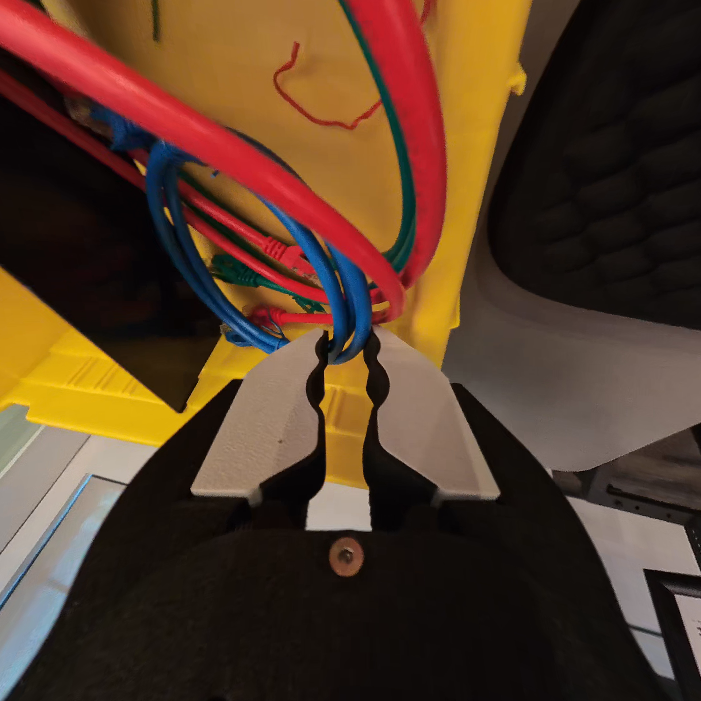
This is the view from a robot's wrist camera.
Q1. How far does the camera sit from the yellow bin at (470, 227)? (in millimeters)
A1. Estimated at 88mm.

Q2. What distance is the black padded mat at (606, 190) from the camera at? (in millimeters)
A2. It's roughly 101mm from the lens.

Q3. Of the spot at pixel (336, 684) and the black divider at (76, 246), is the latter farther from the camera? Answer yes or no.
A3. yes

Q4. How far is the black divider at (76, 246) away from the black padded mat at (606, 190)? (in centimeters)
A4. 20cm or so.

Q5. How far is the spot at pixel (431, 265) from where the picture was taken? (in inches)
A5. About 4in from the camera.

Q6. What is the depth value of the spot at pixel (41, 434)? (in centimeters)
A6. About 227cm.

